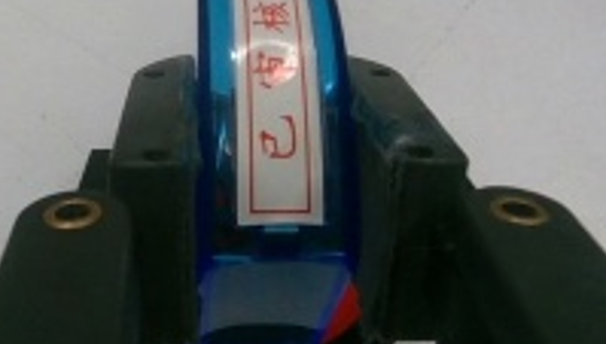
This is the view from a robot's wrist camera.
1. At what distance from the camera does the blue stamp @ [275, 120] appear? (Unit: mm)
92mm
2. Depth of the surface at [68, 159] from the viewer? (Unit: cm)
14.9cm
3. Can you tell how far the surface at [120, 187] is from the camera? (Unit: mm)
78mm
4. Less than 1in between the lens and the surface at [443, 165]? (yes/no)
no
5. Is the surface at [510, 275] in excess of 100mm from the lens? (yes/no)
no
